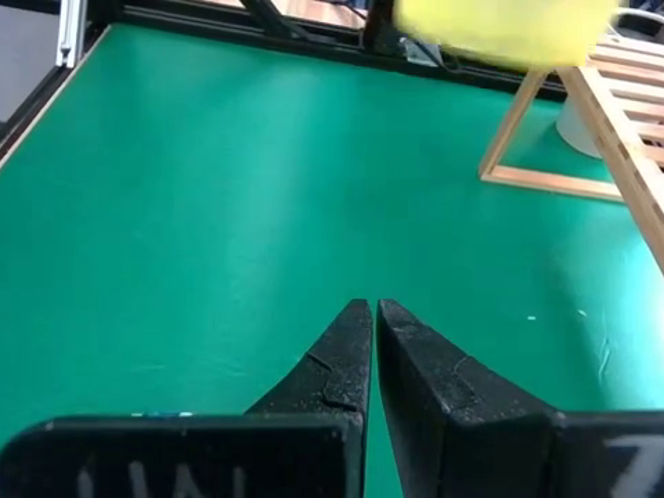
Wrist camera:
Looking at the point at <141, 343> and the point at <520, 148>, the one further back is the point at <520, 148>.
Measured from the camera, the point at <231, 345> is 13 inches away.
The distance from the camera to the point at <118, 62> is 22 inches.
The camera depth at the point at <648, 241> is 10 inches.
